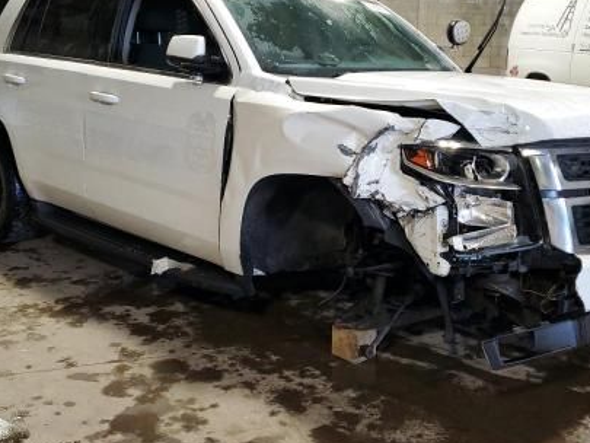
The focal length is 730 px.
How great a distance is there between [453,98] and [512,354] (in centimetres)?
147

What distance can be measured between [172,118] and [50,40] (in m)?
1.52

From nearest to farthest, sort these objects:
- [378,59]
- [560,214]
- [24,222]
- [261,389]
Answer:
[560,214], [261,389], [378,59], [24,222]

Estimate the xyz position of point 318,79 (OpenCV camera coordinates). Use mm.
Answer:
(105, -638, 3267)

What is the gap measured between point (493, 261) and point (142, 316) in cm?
212

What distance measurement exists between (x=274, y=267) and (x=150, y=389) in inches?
31.7

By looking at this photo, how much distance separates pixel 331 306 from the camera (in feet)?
14.1

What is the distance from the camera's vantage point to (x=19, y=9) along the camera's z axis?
5012mm

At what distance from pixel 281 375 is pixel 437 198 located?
1224mm

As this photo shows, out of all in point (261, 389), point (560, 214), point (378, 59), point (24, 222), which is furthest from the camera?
point (24, 222)

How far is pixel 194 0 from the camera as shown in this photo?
12.4 ft

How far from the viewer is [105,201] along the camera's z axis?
4.26m

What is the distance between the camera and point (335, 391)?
10.8 feet

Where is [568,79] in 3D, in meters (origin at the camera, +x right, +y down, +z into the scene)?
(3.44, -1.78, 9.02)

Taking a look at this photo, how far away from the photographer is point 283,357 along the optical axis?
143 inches

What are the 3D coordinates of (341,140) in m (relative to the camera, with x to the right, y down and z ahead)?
(0.19, -0.33, 2.99)

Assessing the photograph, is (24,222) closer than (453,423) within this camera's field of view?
No

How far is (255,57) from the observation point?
350 cm

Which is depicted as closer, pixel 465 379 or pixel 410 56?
pixel 465 379

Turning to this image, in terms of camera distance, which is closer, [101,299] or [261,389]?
[261,389]

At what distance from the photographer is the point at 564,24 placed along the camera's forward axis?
9.05m

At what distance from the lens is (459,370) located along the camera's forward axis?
11.5ft

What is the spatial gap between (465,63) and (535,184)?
1172 cm
